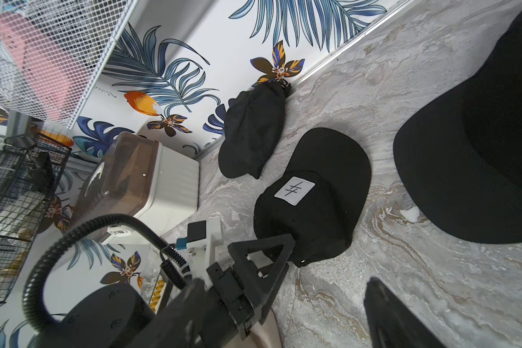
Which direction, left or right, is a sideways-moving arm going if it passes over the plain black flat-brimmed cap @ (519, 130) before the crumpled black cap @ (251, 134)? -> Left.
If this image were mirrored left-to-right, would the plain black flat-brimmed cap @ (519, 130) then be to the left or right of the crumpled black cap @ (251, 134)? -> Left.
